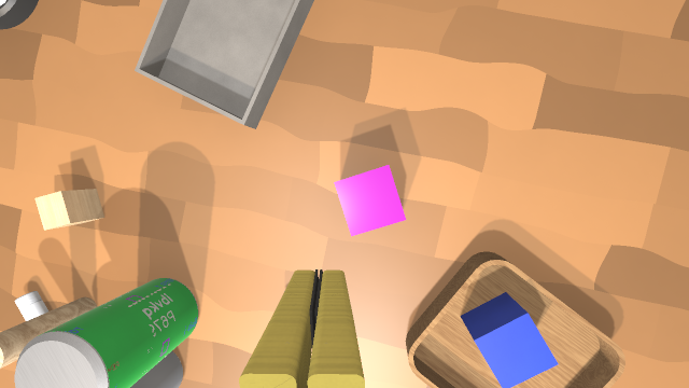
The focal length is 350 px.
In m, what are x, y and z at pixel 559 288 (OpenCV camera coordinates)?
(0.190, 0.083, 0.307)

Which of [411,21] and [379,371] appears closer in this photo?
[411,21]

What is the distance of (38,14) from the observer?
33.7 centimetres

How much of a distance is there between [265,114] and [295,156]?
0.157 feet

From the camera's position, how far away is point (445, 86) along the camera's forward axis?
305 millimetres

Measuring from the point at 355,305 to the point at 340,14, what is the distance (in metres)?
0.266

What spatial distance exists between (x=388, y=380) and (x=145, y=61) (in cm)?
36.3

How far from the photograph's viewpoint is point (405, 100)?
1.015 feet

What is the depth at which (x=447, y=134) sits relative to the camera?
308mm

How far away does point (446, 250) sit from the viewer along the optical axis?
31.5 cm

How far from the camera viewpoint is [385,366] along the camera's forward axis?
1.074 ft

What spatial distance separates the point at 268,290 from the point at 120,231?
16.0 cm

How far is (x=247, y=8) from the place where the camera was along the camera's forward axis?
314 millimetres

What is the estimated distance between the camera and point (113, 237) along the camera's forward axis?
0.345 m

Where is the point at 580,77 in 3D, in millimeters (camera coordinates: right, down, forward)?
(200, -99, 294)

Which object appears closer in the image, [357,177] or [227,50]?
[357,177]
